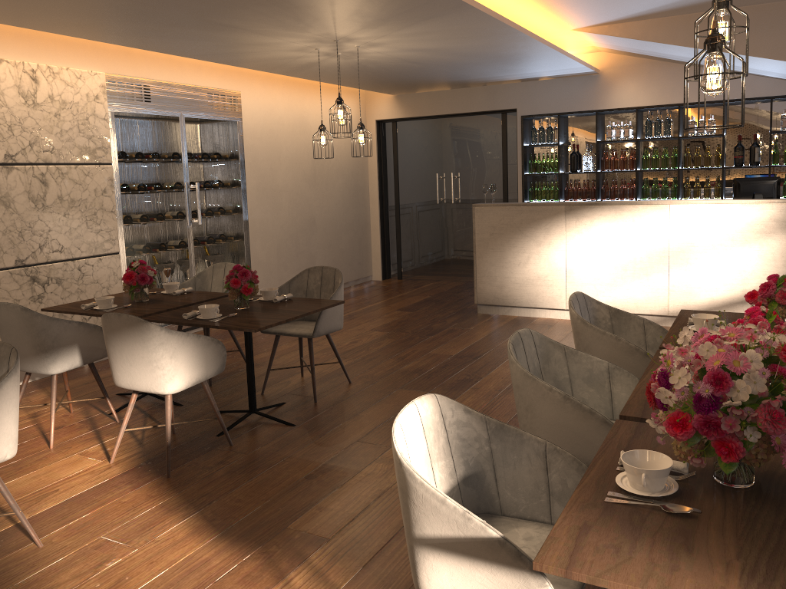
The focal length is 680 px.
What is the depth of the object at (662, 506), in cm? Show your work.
Edges: (604, 499), (700, 512)
Real size ≈ 22.7 cm
Apparent size = sqrt((700 - 604)^2 + (512 - 499)^2) = 97 px
Depth = focal length * real size / apparent size = 680 * 22.7 / 97 = 159.1 cm
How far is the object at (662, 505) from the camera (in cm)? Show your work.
Edges: (607, 495), (700, 513)
Real size ≈ 22.5 cm
Apparent size = sqrt((700 - 607)^2 + (513 - 495)^2) = 95 px
Depth = focal length * real size / apparent size = 680 * 22.5 / 95 = 161.1 cm
